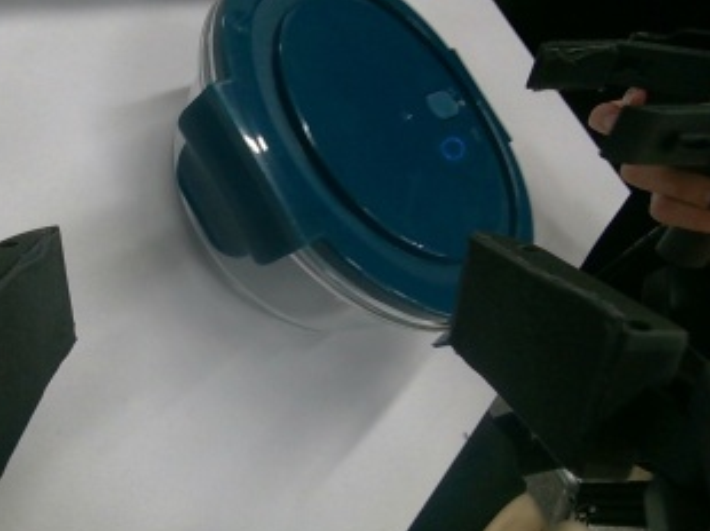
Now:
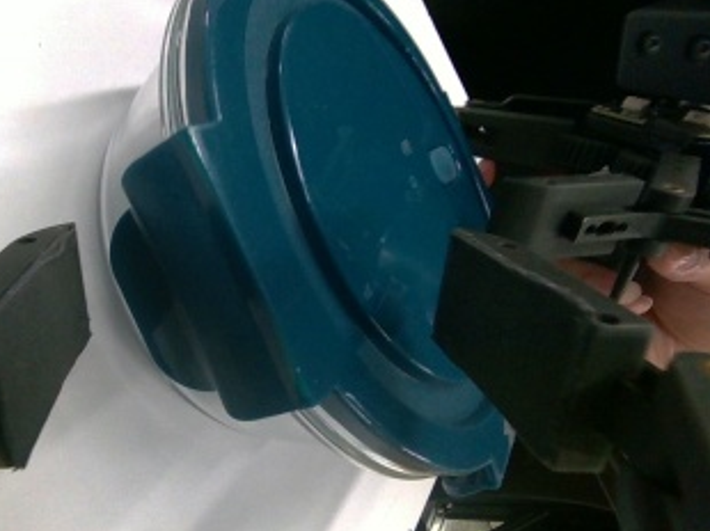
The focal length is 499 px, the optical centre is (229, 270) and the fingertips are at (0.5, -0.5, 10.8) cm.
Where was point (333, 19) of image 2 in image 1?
[331, 5]
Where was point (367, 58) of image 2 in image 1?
[363, 29]
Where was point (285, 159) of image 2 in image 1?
[285, 101]
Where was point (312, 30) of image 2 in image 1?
[311, 15]
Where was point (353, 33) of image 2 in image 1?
[351, 13]
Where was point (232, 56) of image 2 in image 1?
[242, 39]
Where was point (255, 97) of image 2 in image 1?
[260, 63]
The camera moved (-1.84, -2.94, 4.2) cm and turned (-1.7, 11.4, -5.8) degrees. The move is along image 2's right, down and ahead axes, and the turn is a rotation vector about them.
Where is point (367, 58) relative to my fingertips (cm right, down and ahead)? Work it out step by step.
Same point in image 1: (363, 29)
Lens distortion: small
Without the rotation = (363, 29) rotated by (1.7, -11.4, 5.8) degrees = (286, 29)
Parallax in x = 286 − 367 = -81 px
Pixels from centre = 286 − 229 = 57 px
Depth = (focal length × move right − pixels from centre × move ahead) ÷ parallax = (499 × (-1.84) − 57 × 4.2) ÷ (-81) = (-918.16 − 239.4) ÷ (-81) = -1157.56 ÷ (-81) = 14.3 cm
Right of the camera = (x − centre x) × depth ÷ focal length = (367 − 229) × 14.3 ÷ 499 = 4.0 cm
Down from the camera = (y − centre y) × depth ÷ focal length = (58 − 270) × 14.3 ÷ 499 = -6.1 cm
Offset = (right, down, depth) − fingertips = (4.0, -6.1, 14.3) − (0.5, -0.5, 10.8) = (3.5, -5.6, 3.5) cm
Is that point where the fingertips would close? no
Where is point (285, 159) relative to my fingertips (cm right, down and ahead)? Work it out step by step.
Same point in image 1: (285, 101)
Lens distortion: small
Without the rotation = (285, 101) rotated by (1.7, -11.4, 5.8) degrees = (203, 87)
Parallax in x = 203 − 285 = -82 px
Pixels from centre = 203 − 229 = -26 px
Depth = (focal length × move right − pixels from centre × move ahead) ÷ parallax = (499 × (-1.84) − (-26) × 4.2) ÷ (-82) = (-918.16 − (-109.2)) ÷ (-82) = -808.96 ÷ (-82) = 9.9 cm
Right of the camera = (x − centre x) × depth ÷ focal length = (285 − 229) × 9.9 ÷ 499 = 1.1 cm
Down from the camera = (y − centre y) × depth ÷ focal length = (159 − 270) × 9.9 ÷ 499 = -2.2 cm
Offset = (right, down, depth) − fingertips = (1.1, -2.2, 9.9) − (0.5, -0.5, 10.8) = (0.6, -1.7, -0.9) cm
Is that point where the fingertips would close? no
